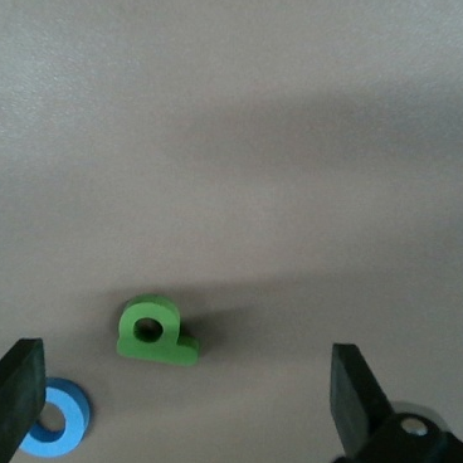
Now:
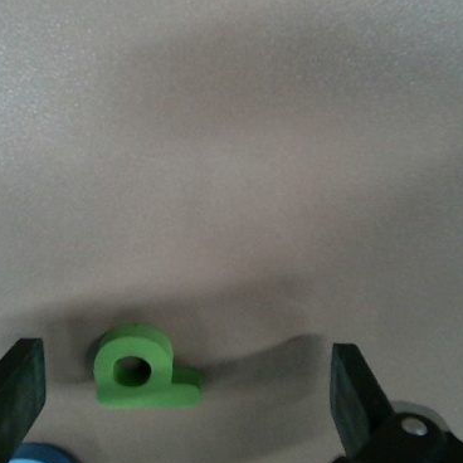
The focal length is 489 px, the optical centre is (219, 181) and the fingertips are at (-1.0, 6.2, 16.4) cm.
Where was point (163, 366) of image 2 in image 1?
[172, 329]
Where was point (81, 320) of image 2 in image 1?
[114, 285]
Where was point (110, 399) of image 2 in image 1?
[127, 350]
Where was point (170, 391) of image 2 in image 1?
[174, 351]
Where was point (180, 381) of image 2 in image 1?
[183, 344]
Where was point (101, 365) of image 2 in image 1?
[125, 321]
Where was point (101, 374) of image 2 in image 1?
[124, 328]
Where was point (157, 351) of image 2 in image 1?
[170, 317]
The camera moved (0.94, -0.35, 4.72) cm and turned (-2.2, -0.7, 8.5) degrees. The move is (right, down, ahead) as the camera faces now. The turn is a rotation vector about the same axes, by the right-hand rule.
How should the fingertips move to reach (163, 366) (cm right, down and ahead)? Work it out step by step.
Match in image 1: (172, 329)
Lens distortion: small
Corrected for the turn = (172, 329) rotated by (2.2, 0.7, -8.5) degrees = (199, 313)
Shift in y = 313 - 366 = -53 px
Pixels from centre = 313 - 181 = 132 px
Depth = (focal length * move down - pixels from centre * move ahead) / shift = (489 * (-0.35) - 132 * 4.72) / (-53) = (-171.15 - 623.04) / (-53) = -794.19 / (-53) = 15.0 cm
Right of the camera = (x - centre x) * depth / focal length = (163 - 219) * 15.0 / 489 = -1.7 cm
Down from the camera = (y - centre y) * depth / focal length = (366 - 181) * 15.0 / 489 = 5.7 cm
From the fingertips = (right, down, depth) - fingertips = (-1.7, 5.7, 15.0) - (-1.0, 6.2, 16.4) = (-0.7, -0.5, -1.4) cm
Between the fingers? yes
